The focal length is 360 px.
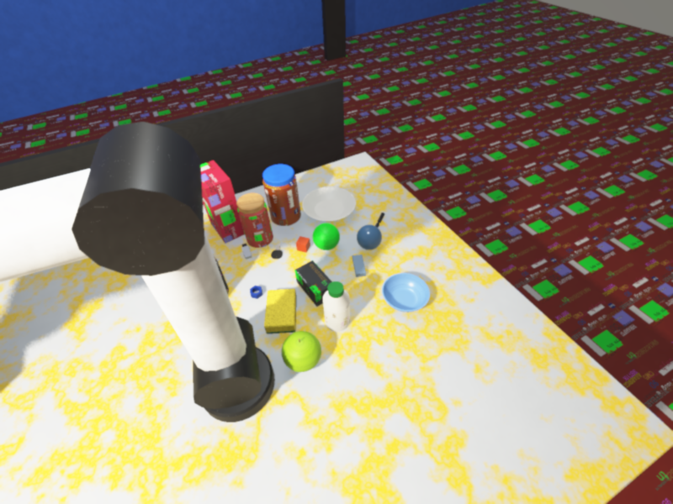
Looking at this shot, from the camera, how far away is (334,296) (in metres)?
0.669

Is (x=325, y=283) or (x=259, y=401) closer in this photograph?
(x=259, y=401)

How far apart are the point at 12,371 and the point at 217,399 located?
46.2 cm

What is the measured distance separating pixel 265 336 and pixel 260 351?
6.2 centimetres

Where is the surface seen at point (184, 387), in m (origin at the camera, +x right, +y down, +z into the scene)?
(-0.281, 0.251, 0.672)

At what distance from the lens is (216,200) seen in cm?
83.0

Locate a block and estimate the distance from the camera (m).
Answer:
(358, 265), 0.842 m

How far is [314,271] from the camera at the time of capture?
2.598ft

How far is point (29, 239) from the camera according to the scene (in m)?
0.309

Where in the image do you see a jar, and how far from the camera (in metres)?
(282, 195), 0.879 metres

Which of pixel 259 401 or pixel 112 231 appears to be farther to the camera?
pixel 259 401

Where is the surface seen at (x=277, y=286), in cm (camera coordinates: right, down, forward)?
(-13.4, 7.9, 82.4)

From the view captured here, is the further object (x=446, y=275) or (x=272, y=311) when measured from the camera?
(x=446, y=275)

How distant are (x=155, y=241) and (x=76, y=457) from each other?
0.516 metres

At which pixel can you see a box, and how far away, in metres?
(312, 281), 0.773 metres

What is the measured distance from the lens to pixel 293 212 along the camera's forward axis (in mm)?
931

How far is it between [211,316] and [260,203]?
41.7 cm

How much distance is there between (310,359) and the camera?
0.646 meters

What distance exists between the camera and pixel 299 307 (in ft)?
2.576

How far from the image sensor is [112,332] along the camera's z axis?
2.483ft
